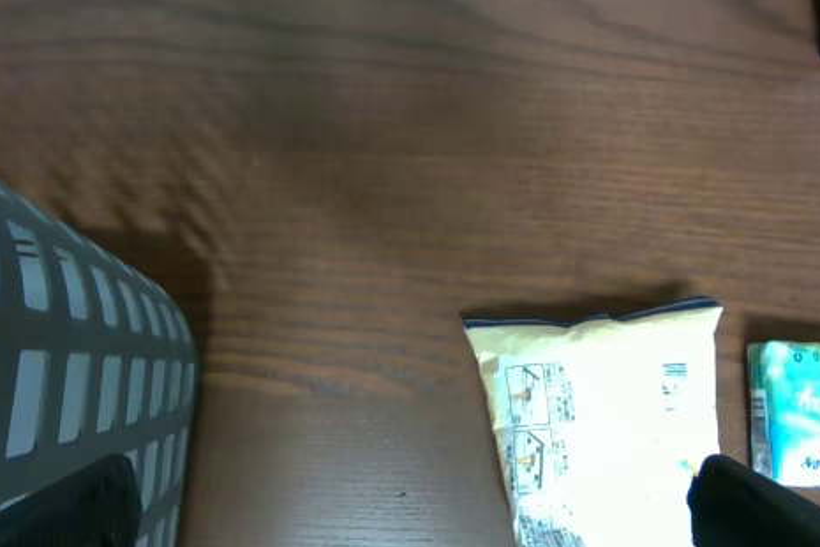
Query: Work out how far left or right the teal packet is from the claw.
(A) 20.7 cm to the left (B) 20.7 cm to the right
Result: B
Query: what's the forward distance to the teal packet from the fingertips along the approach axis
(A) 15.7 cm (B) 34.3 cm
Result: A
